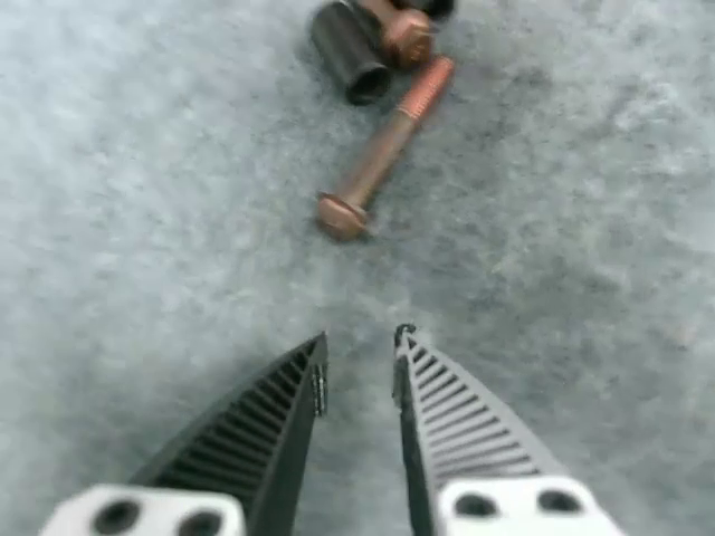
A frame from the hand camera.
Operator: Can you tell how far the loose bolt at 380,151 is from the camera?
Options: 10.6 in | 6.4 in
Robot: 6.4 in
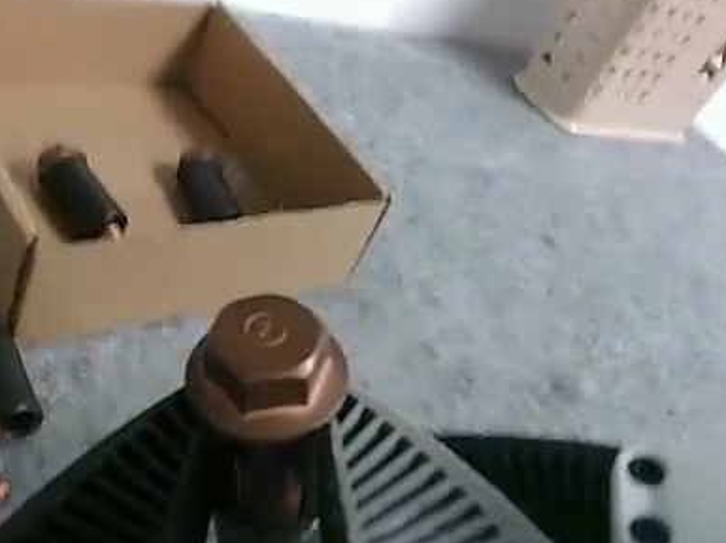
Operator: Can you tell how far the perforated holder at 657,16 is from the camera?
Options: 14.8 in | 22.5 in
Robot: 22.5 in
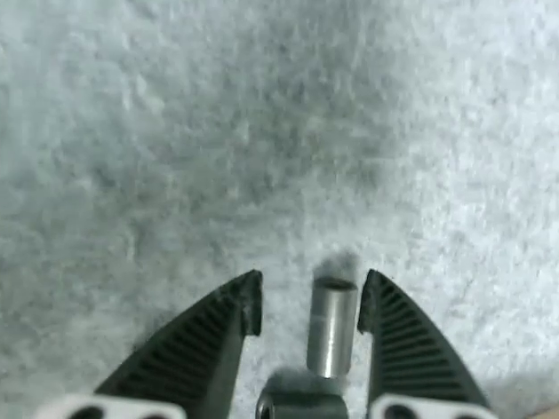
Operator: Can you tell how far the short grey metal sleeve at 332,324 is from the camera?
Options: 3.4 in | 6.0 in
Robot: 6.0 in
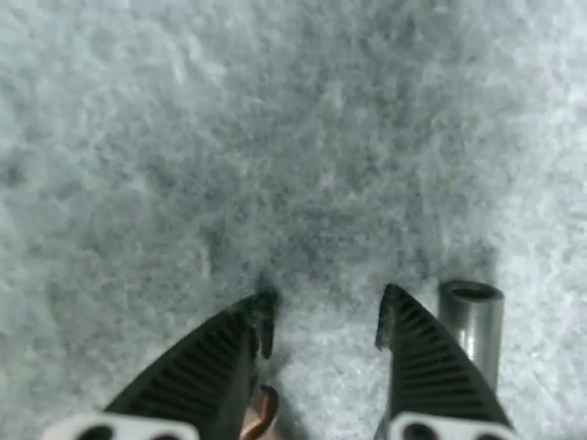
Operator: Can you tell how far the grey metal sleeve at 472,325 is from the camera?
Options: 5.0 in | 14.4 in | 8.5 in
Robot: 5.0 in
